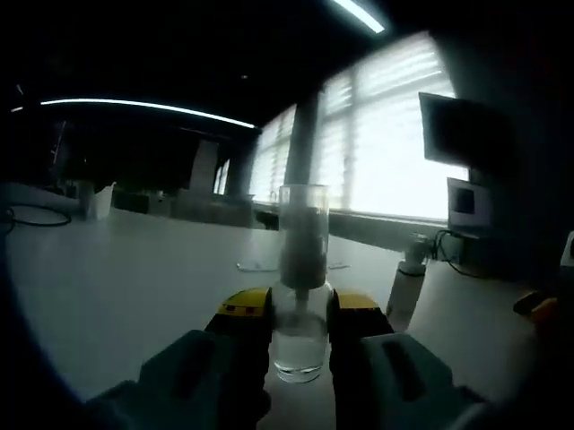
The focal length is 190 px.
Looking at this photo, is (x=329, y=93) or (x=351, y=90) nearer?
(x=351, y=90)

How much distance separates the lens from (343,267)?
476mm

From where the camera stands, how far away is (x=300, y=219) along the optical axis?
0.085 metres

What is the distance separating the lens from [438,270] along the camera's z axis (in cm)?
43.1

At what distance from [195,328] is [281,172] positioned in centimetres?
277.2

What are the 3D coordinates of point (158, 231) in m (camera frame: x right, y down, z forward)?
(-0.462, 0.092, 0.555)

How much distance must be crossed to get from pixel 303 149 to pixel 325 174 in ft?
2.005

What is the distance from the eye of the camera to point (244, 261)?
436 mm

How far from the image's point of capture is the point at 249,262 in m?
0.435

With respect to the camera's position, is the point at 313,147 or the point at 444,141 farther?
the point at 313,147

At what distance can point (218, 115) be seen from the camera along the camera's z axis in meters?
3.227

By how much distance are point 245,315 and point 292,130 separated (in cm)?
288.9

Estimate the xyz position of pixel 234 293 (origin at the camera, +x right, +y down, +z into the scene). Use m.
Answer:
(-0.081, 0.130, 0.254)

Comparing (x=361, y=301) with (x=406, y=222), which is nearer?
(x=361, y=301)

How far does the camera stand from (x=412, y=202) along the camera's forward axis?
3.638 feet

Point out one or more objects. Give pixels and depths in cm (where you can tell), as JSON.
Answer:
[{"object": "white pump bottle", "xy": [405, 291], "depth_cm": 15.7}, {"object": "white table", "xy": [117, 287]}, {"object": "dark monitor", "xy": [467, 134]}, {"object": "clear cylindrical cover", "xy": [302, 260]}]

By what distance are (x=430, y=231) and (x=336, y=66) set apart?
7.236ft

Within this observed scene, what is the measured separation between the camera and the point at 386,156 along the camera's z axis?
134.0 centimetres
